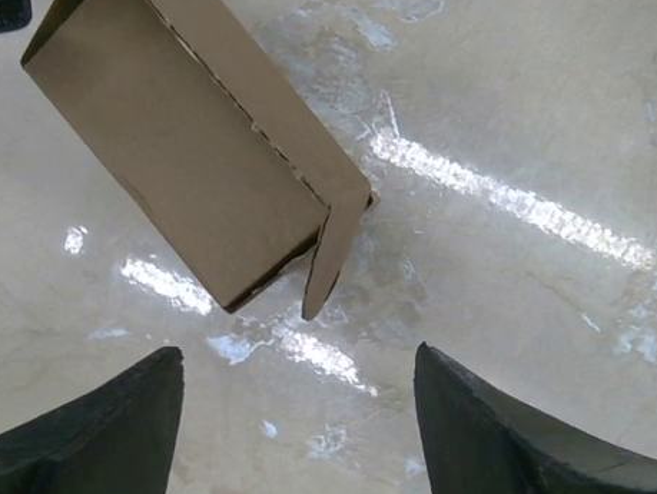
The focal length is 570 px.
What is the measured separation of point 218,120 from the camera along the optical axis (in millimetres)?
179

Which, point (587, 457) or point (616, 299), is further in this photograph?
point (616, 299)

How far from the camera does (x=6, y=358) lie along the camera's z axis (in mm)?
301

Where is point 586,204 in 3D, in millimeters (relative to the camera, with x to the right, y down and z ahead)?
(119, -20, 269)

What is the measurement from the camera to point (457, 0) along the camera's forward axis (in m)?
0.269

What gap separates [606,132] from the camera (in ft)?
0.873

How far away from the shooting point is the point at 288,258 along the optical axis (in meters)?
0.181

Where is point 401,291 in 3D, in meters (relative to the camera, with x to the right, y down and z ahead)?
(0.036, 0.022, 0.279)

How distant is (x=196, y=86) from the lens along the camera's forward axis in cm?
17.9

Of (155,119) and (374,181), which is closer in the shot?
(155,119)

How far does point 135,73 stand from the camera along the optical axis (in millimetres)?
181

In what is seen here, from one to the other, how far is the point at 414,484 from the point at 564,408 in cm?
8.4

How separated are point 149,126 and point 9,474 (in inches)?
5.43

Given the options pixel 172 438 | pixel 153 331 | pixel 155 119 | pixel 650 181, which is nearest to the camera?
pixel 172 438

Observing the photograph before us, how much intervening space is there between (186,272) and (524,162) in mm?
174

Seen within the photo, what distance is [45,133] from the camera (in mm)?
290

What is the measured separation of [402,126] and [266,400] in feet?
0.502

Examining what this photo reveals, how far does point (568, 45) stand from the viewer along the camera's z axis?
26.5cm

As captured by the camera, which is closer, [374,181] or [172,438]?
[172,438]

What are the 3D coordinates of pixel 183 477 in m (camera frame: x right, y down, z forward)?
(-0.079, 0.126, 0.296)

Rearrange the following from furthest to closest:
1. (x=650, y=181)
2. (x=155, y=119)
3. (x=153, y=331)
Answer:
(x=153, y=331) → (x=650, y=181) → (x=155, y=119)

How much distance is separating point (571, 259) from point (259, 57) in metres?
0.182

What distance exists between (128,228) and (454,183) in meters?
0.166
